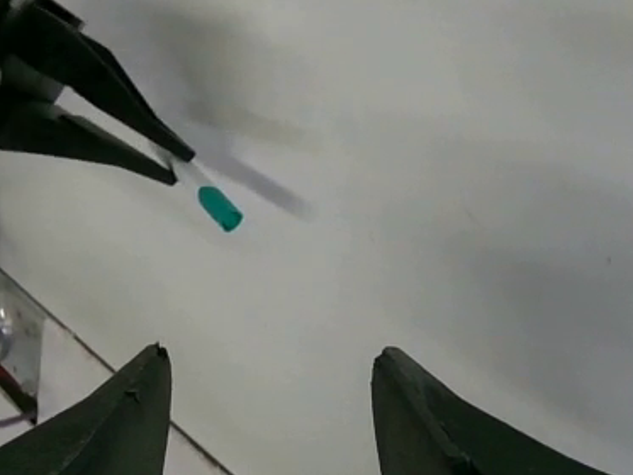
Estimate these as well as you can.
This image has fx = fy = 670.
Question: whats closer to the camera the surface at (508, 80) or the surface at (73, 187)
a) the surface at (508, 80) b) the surface at (73, 187)
Answer: a)

Question: Distance of the surface at (73, 187) relative to the surface at (12, 177)?
a) 10.5 centimeters b) 53.3 centimeters c) 31.0 centimeters d) 18.0 centimeters
Answer: a)

Question: How far is the surface at (469, 335) from where the picture was taken?
a) 32.5 centimeters b) 14.9 centimeters
Answer: a)

Question: How much more distant than the surface at (21, 112) is the surface at (12, 177)?
a) 55.3 centimeters b) 95.7 centimeters c) 31.9 centimeters d) 165.7 centimeters
Answer: c)

Question: Which has more distance from the camera: the surface at (313, 270) or the surface at (94, 70)?
a) the surface at (94, 70) b) the surface at (313, 270)
Answer: b)

Question: Roughly how far is the surface at (313, 270) from the surface at (21, 112) in the actual scene?
a) 17.7 centimeters b) 8.7 centimeters
Answer: a)

